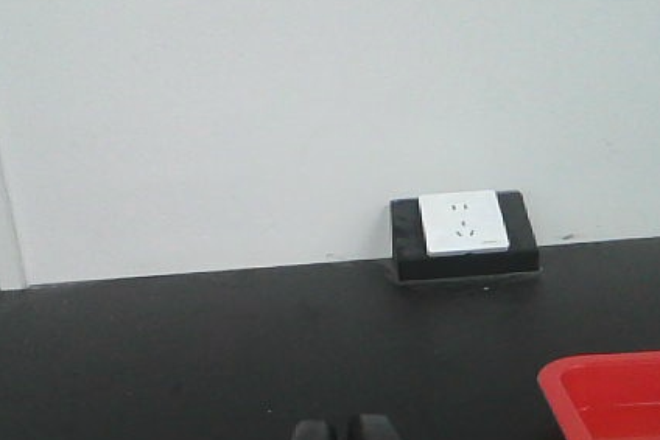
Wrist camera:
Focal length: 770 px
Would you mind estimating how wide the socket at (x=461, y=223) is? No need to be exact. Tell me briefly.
About 9 cm, judging by the image.
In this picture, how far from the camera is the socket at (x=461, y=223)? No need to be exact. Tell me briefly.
Depth: 83 cm.
